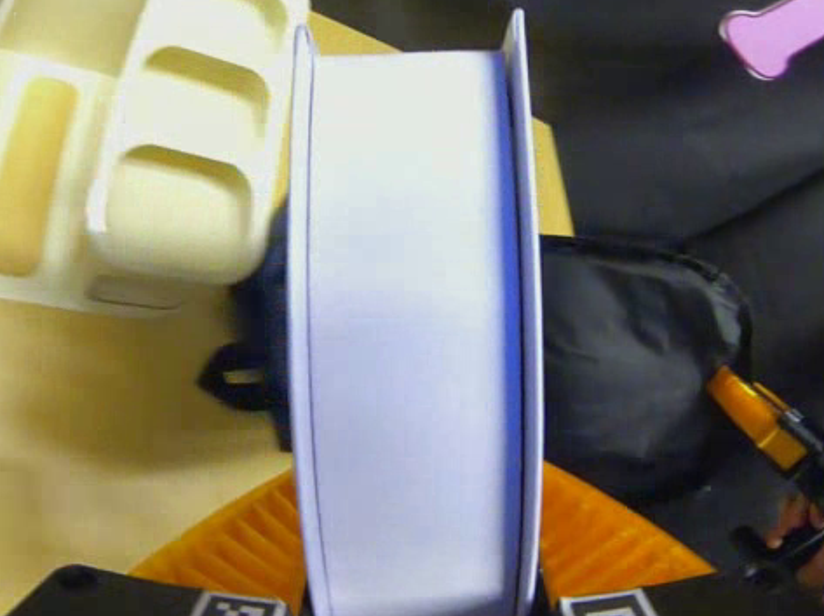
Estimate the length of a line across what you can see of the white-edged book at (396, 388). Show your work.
Real span ~ 4.1 cm
Opposite edges: (287, 390), (541, 387)
Apparent span = sqrt((541 - 287)**2 + (390 - 387)**2) = 254 px
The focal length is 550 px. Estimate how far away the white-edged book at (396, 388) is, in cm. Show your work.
Depth = focal length * real span / apparent span = 550 * 4.1 / 254 = 8.9 cm
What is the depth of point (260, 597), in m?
0.070
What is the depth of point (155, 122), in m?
0.257
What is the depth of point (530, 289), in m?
0.085
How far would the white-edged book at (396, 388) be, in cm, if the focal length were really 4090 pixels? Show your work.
Depth = focal length * real span / apparent span = 4090 * 4.1 / 254 = 66.0 cm
